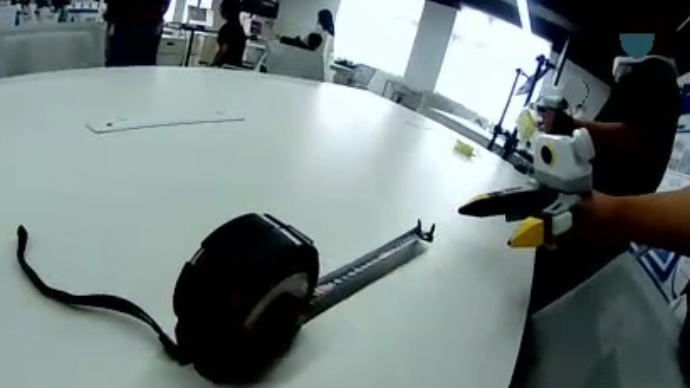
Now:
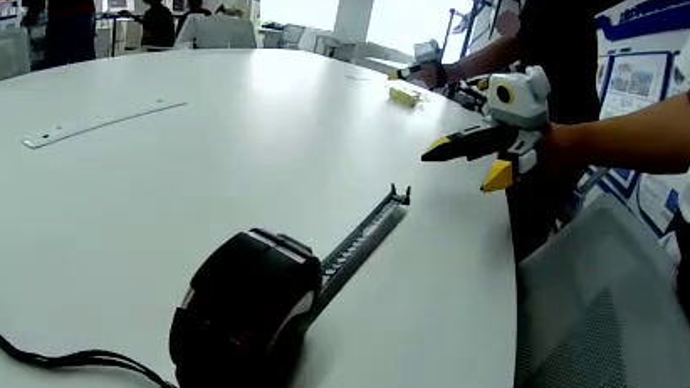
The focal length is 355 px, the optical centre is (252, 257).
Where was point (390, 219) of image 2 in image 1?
[409, 250]
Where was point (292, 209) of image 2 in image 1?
[320, 225]
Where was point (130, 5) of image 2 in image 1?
[209, 20]
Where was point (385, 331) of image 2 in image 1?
[379, 343]
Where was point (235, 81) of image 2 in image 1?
[298, 109]
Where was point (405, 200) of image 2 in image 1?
[428, 237]
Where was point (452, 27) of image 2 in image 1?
[516, 88]
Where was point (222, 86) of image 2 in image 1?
[284, 111]
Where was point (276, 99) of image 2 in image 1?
[335, 132]
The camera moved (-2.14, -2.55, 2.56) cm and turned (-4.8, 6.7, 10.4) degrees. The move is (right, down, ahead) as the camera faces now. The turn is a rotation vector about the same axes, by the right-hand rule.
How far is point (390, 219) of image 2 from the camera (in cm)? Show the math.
Match in image 1: (409, 250)
Lens distortion: too large to triangulate
Depth ≈ 35.1 cm
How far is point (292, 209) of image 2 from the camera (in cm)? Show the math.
Match in image 1: (320, 225)
Lens distortion: small
Without the rotation = (320, 225) rotated by (4.8, -6.7, -10.4) degrees = (269, 187)
Parallax in x = 269 − 292 = -23 px
Pixels from centre = 269 − 252 = 17 px
Depth = (focal length × move right − pixels from centre × move ahead) ÷ parallax = (355 × (-2.14) − 17 × 2.56) ÷ (-23) = (-759.7 − 43.52) ÷ (-23) = -803.22 ÷ (-23) = 34.9 cm
